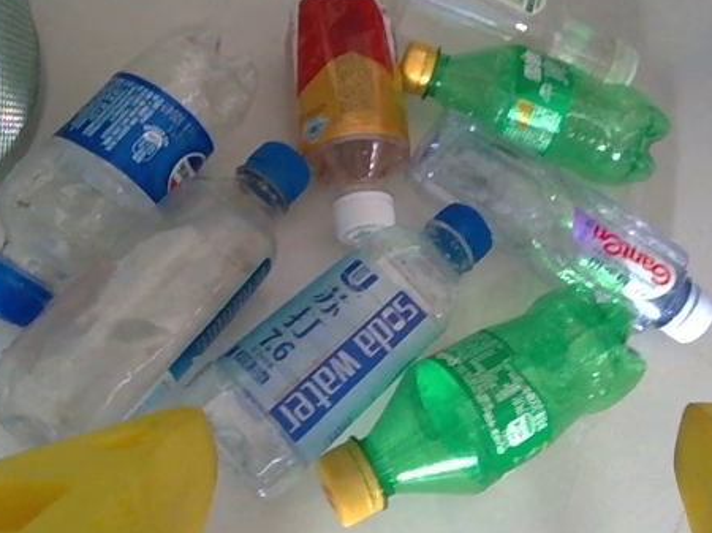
1. Would a line sliding down from the top of the photo reach the orange-brown bottle at pixel 355,128 before the cap at pixel 2,290?
yes
2. Which direction, left or right, should a viewer glance to move from the green bottle at pixel 473,408 over to the cap at pixel 2,290 in this picture?
left
3. Turning the photo upside down by flipping it top to bottom, on which side would the cap at pixel 2,290 appear, right or left?
left
4. If you read the photo like a line of Hebrew text, does the green bottle at pixel 473,408 come after or before the middle?
before
